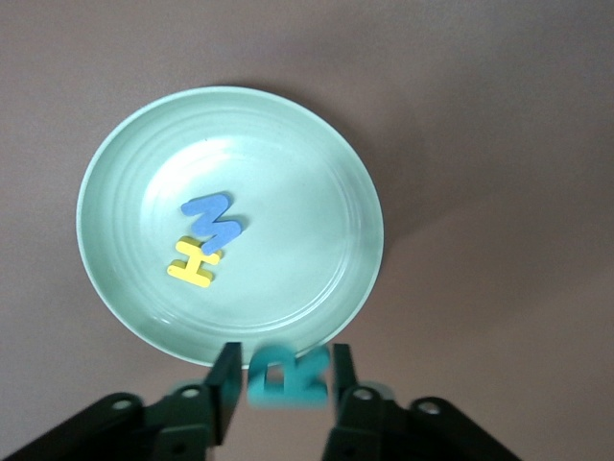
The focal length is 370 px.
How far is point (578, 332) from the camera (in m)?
0.318
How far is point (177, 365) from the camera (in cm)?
31.0
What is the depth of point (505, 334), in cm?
31.5
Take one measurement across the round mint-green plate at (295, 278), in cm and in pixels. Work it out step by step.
Real size: about 19.7 cm
Edge pixels: (81, 254), (376, 195)
Size in the image = sqrt((376 - 81)^2 + (254 - 195)^2) = 301 px
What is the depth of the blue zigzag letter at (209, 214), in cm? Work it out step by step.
Real size: about 3.6 cm
Edge pixels: (201, 198), (225, 244)
Size in the image = sqrt((225 - 201)^2 + (244 - 198)^2) = 52 px
Distance from the camera = focal length * real size / size in the image = 370 * 3.6 / 52 = 25.6 cm
